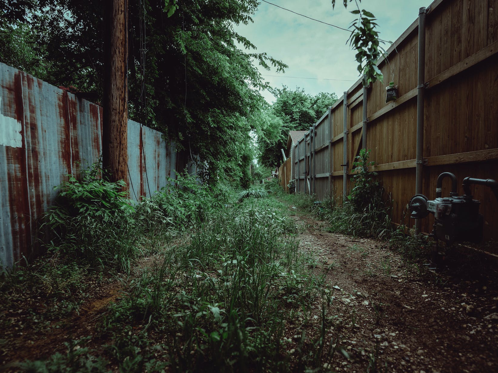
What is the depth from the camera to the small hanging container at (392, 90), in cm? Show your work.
Edges: (391, 81), (391, 100)
Physical size parallel to the image plane ≈ 29.7 cm
Size in the image = 100 − 81 = 19 px
Focal length ≈ 240 px
Depth = focal length × physical size ÷ size in the image = 240 × 29.7 ÷ 19 = 375.2 cm
